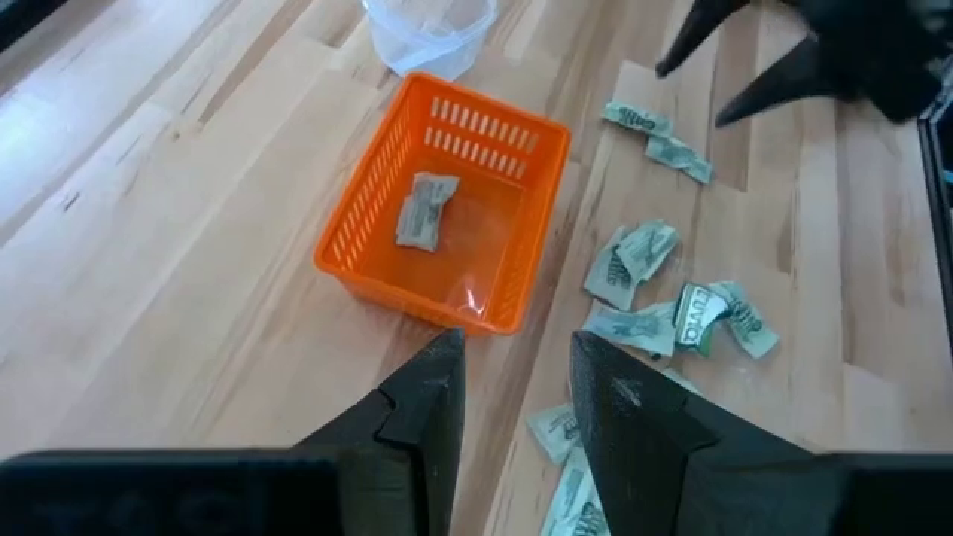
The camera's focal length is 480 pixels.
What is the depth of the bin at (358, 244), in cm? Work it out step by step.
Physical span ≈ 11.3 cm
Edge pixels: (353, 171), (544, 242)
Apparent span = √((544 - 353)² + (242 - 171)²) = 204 px
Distance from the camera = focal length · physical span / apparent span = 480 · 11.3 / 204 = 26.6 cm
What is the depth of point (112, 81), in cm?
32.5
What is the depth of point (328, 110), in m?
0.350
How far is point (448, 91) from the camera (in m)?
0.312
